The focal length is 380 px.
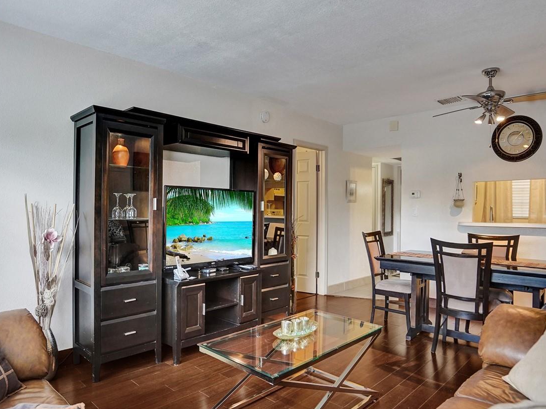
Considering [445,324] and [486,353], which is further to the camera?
[445,324]

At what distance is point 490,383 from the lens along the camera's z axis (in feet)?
6.33

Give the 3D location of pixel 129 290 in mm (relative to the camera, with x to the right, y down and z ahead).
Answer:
(-1150, 689, 2888)

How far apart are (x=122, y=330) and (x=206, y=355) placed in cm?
86

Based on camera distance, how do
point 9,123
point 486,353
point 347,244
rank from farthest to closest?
point 347,244, point 9,123, point 486,353

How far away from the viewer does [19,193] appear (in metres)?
2.74

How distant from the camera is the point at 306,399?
2.56 meters

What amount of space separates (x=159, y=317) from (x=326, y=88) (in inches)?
125

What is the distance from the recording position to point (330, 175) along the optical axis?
6.09 meters

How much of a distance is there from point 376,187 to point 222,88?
4.78 m

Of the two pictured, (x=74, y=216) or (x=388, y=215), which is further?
(x=388, y=215)

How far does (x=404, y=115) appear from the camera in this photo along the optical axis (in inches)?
238

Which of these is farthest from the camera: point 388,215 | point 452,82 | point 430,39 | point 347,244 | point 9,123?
point 388,215

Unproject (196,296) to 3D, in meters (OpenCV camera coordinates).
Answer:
(-0.69, 0.81, 3.28)

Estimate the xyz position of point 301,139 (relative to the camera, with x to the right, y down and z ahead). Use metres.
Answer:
(0.37, -0.92, 5.58)

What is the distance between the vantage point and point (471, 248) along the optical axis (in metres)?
3.46

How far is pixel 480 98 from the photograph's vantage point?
3925 millimetres

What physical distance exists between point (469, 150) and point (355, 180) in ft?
5.63

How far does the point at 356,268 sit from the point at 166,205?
4.17 meters

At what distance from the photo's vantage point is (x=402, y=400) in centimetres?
262

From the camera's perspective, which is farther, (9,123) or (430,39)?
(430,39)

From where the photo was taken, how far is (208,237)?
3.68 meters

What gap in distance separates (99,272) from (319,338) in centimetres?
166
